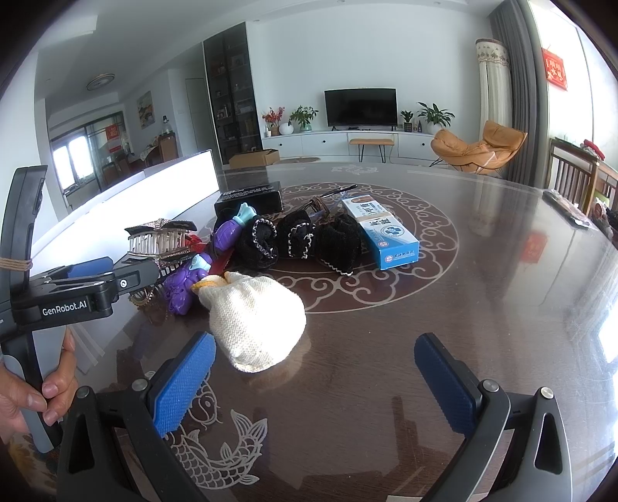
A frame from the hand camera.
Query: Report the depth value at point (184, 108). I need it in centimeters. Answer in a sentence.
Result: The range from the camera to point (184, 108) is 335cm.
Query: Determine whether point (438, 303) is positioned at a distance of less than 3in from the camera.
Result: Nope
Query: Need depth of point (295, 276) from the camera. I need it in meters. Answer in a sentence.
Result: The estimated depth of point (295, 276) from the camera is 0.23m.
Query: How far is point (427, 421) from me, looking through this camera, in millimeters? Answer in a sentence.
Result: Along the camera's viewing axis, point (427, 421) is 104mm out.
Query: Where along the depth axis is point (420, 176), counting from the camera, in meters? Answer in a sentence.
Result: Measured from the camera, point (420, 176) is 0.46m away.
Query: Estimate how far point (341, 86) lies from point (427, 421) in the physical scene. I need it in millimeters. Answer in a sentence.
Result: The distance from point (427, 421) to point (341, 86) is 3255mm.
